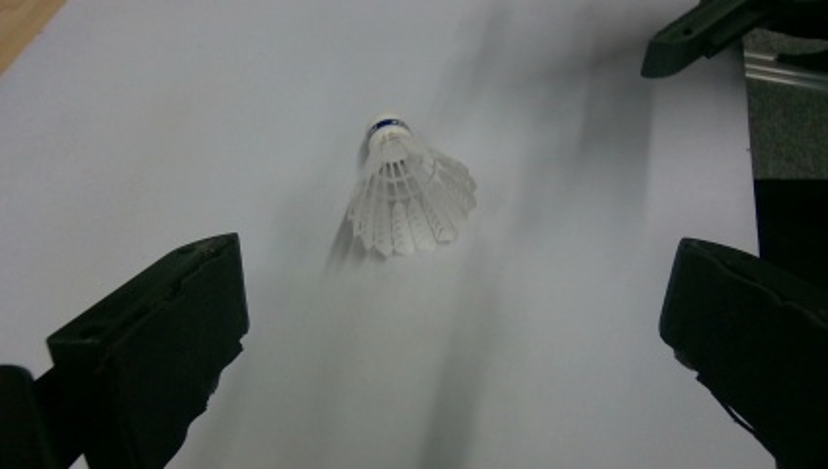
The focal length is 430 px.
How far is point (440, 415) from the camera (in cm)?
19.4
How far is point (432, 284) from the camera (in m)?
0.22
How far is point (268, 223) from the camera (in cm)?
24.0
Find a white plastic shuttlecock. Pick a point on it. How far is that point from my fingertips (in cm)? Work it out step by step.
Where the fingertips would meet: at (450, 263), depth ≈ 11.4 cm
White plastic shuttlecock: at (413, 200), depth ≈ 24.2 cm
Ahead = object depth − fingertip depth = 24.2 − 11.4 = 12.8 cm
Right of the fingertips ≈ -1.0 cm
Down from the fingertips ≈ -2.7 cm
Total distance = √(ahead² + right² + down²) = √(12.8² + (-1.0)² + (-2.7)²) = 13.1 cm
